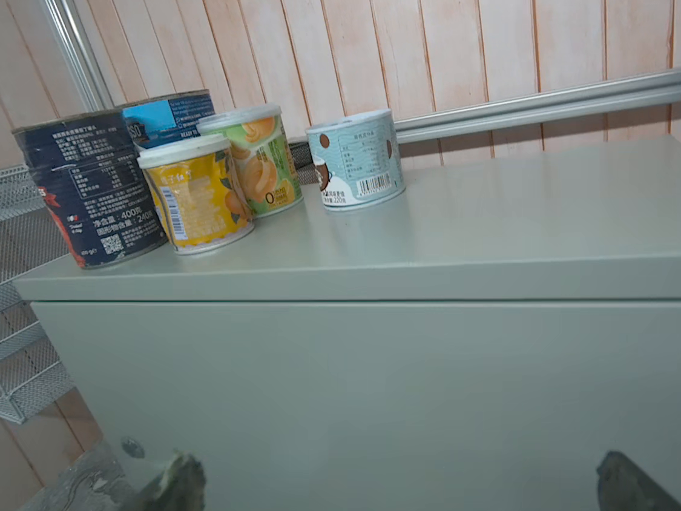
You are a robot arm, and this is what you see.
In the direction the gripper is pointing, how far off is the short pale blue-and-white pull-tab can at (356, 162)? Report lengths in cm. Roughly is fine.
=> 25 cm forward.
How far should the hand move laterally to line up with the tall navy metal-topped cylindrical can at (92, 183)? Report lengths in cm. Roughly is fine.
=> 23 cm to the left, approximately.
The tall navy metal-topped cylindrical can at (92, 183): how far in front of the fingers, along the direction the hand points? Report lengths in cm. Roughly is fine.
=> The tall navy metal-topped cylindrical can at (92, 183) is 24 cm ahead.
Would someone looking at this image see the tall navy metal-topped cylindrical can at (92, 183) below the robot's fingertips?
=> No.
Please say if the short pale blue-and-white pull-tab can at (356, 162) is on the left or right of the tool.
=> Should be left.
